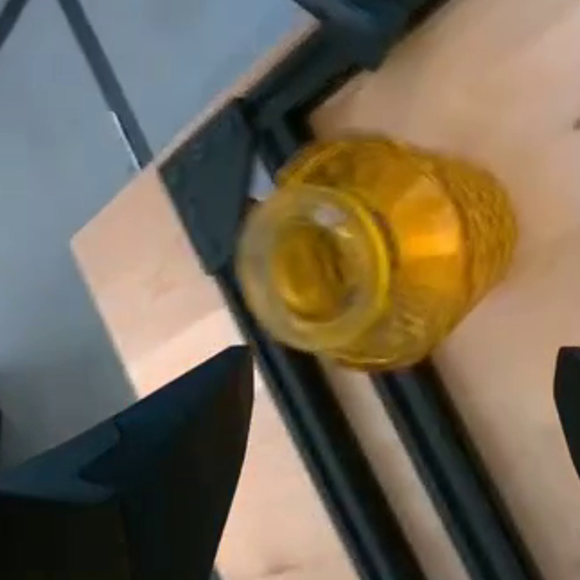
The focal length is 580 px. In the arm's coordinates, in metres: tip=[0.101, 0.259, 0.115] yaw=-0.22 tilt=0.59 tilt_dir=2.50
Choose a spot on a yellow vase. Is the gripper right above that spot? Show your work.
Yellow vase: at (376, 245)
Spot straight below the gripper: (557, 284)
Offset right in the image ≈ -0.024 m
Offset up in the image ≈ 0.020 m
Image right, in the arm's axes = (cos(yaw), sin(yaw)) = (cos(-0.22), sin(-0.22)) = (0.976, -0.218)
Image up, in the arm's axes = (-sin(yaw), cos(yaw)) = (0.218, 0.976)
Move = offset right · image right + offset up · image up = -0.024 · (0.976, -0.218) + 0.020 · (0.218, 0.976) = (-0.019, 0.025) m
New position = tip + move = (0.101, 0.259) + (-0.019, 0.025) = (0.082, 0.284) m
Distance to move = √((-0.019)² + 0.025²) = 0.031 m
Lined up (within 0.02 m)? 0.031 ≥ 0.02, so no
